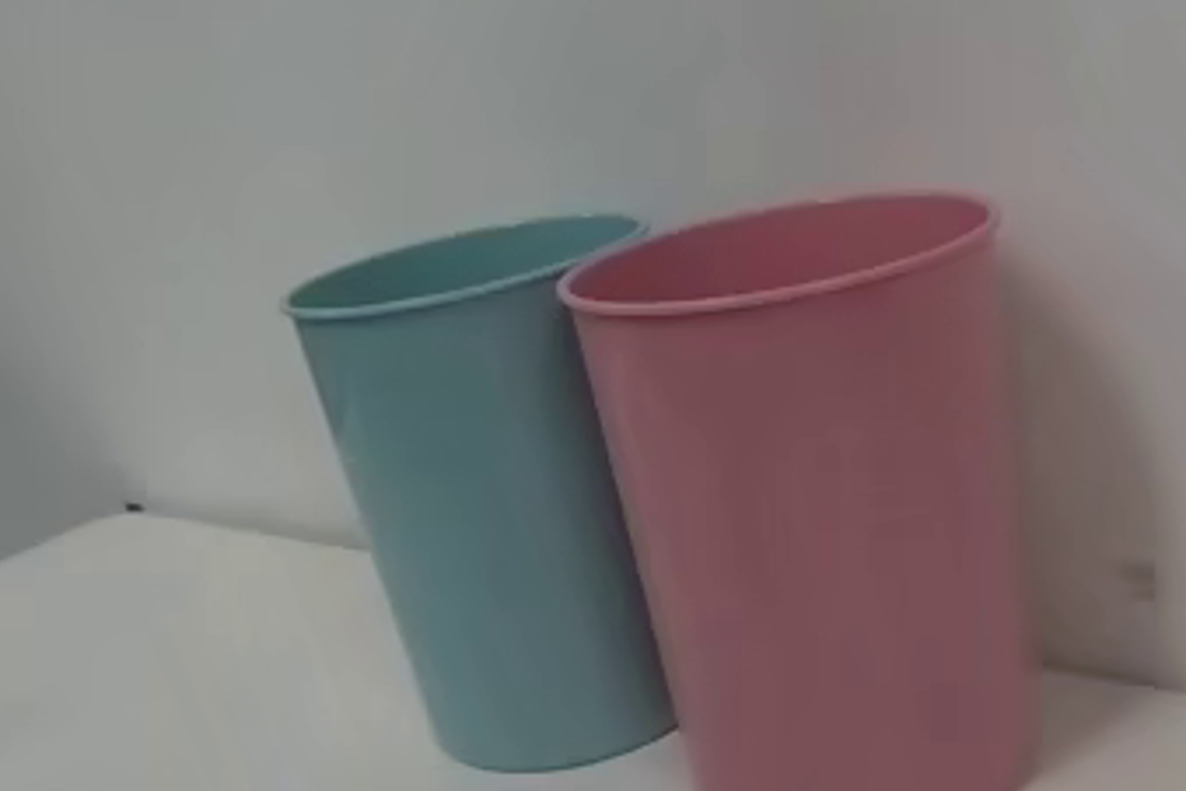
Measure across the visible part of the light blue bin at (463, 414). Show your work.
Actual size ≈ 26.7 cm
Edge pixels: (455, 235), (587, 761)
Size in pixels = √((587 - 455)² + (761 - 235)²) = 542 px
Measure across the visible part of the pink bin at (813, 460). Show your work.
Actual size ≈ 14.5 cm
Edge pixels: (640, 567), (1013, 488)
Size in pixels = √((1013 - 640)² + (567 - 488)²) = 381 px
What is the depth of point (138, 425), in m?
1.07
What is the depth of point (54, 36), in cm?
91.3
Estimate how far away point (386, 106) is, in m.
0.75
